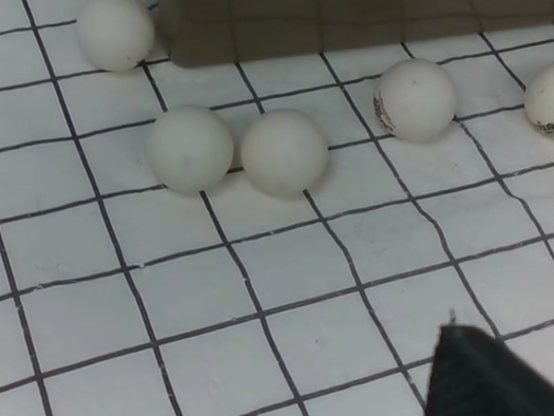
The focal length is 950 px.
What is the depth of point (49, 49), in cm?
49.7
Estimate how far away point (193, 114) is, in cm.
43.4
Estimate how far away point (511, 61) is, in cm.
52.9
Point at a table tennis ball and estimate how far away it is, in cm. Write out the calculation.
Pixel: (283, 150)
Edges: (251, 182), (316, 124)
Apparent size = √((316 - 251)² + (182 - 124)²) = 87 px
Real size ≈ 4.0 cm
Depth = focal length · real size / apparent size = 950 · 4.0 / 87 = 43.7 cm
